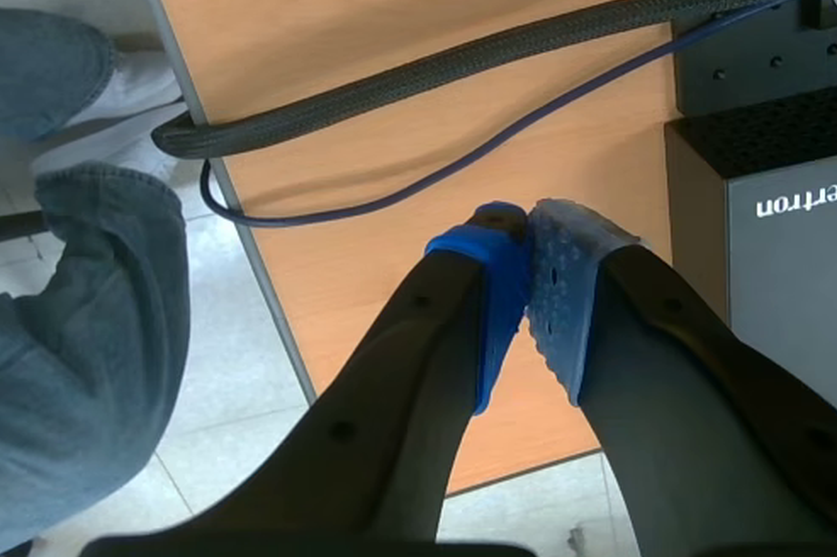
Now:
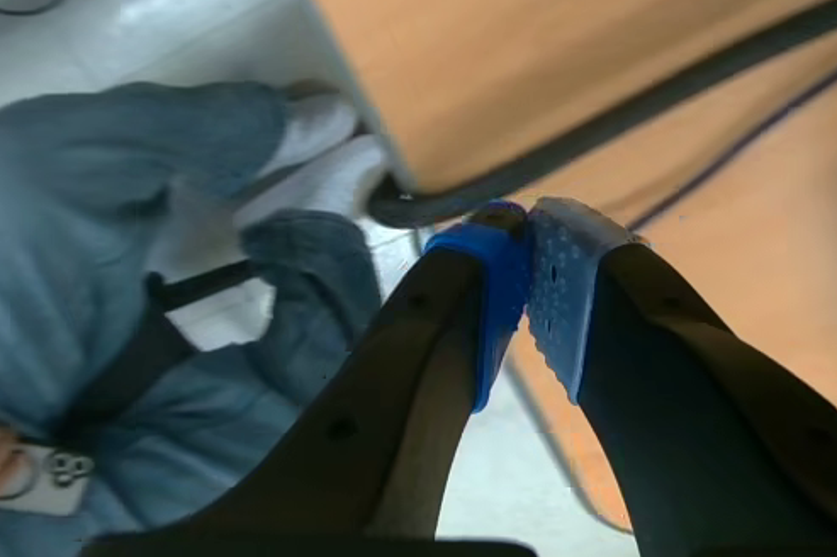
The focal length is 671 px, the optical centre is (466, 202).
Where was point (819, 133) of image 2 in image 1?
[581, 131]
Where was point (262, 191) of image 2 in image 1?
[71, 139]
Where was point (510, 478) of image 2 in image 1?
hidden
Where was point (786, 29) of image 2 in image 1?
[555, 25]
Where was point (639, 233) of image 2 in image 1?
[416, 198]
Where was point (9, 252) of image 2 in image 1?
out of view
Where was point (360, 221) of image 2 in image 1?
[179, 190]
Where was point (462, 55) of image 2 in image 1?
out of view
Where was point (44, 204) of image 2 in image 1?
out of view
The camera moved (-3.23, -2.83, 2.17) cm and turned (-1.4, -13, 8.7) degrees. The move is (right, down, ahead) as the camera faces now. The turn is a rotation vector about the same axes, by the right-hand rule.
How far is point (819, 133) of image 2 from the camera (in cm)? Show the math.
In image 1: (581, 131)
Lens distortion: small
Corrected for the turn = (581, 131) rotated by (1.4, 13, -8.7) degrees = (732, 79)
Shift in x = 732 − 819 = -87 px
Pixels from centre = 732 − 466 = 266 px
Depth = (focal length × move right − pixels from centre × move ahead) ÷ shift = (671 × (-3.23) − 266 × 2.17) ÷ (-87) = (-2167.33 − 577.22) ÷ (-87) = -2744.55 ÷ (-87) = 31.5 cm
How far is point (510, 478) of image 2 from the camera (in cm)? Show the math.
In image 1: hidden, so can't triangulate
Estimated depth ≈ 141.4 cm
